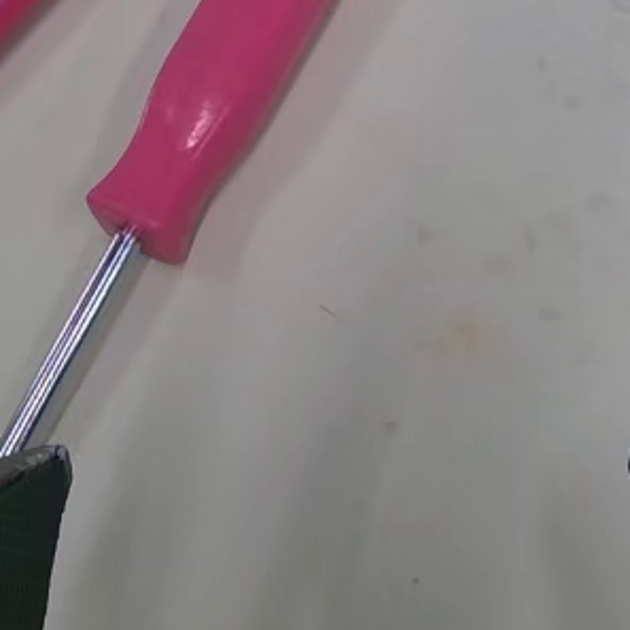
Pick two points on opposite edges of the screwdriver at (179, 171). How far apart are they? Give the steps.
Real size ≈ 1.7 cm
Edges: (132, 144), (213, 191)
Size in the image = √((213 - 132)² + (191 - 144)²) = 94 px
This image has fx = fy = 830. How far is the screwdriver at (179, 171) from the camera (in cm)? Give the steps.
Distance from the camera = focal length · real size / size in the image = 830 · 1.7 / 94 = 15.0 cm
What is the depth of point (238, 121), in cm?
15.5
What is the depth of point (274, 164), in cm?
16.5
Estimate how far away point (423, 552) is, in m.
0.142
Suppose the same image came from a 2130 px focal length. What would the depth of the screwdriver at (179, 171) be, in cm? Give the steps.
Distance from the camera = focal length · real size / size in the image = 2130 · 1.7 / 94 = 38.5 cm
